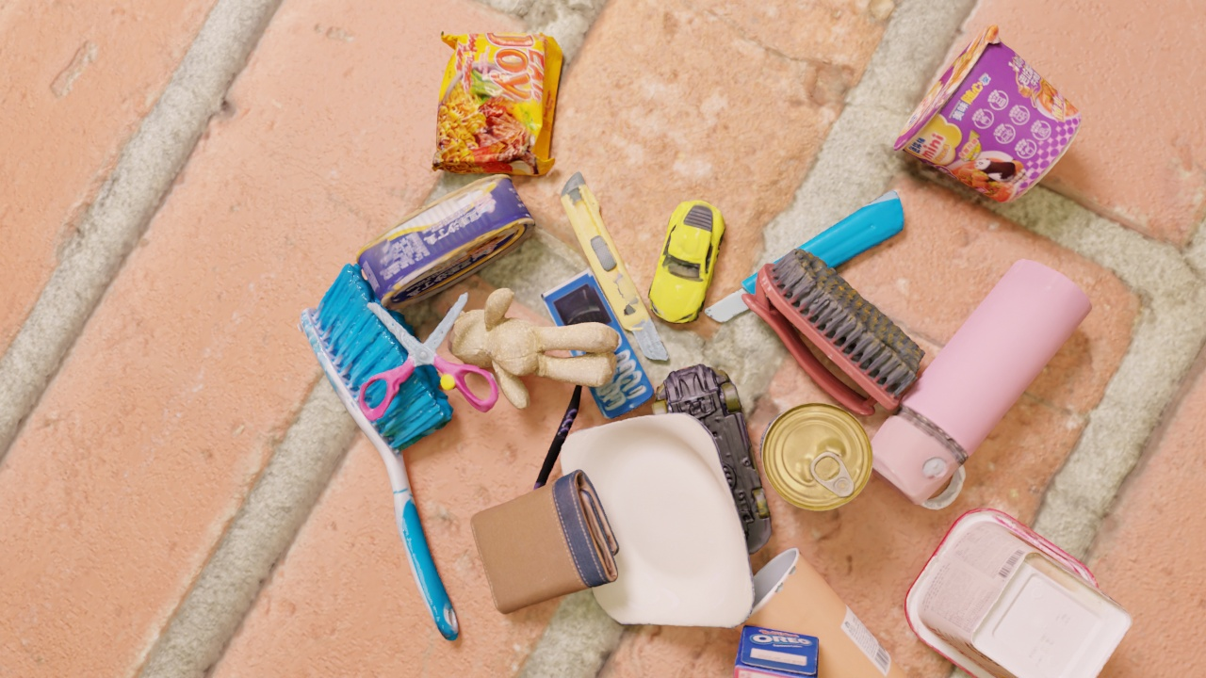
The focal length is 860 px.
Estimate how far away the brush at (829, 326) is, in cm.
68.0
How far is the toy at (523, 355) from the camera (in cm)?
70.0
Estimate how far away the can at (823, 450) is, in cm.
65.1
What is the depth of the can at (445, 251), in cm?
72.9
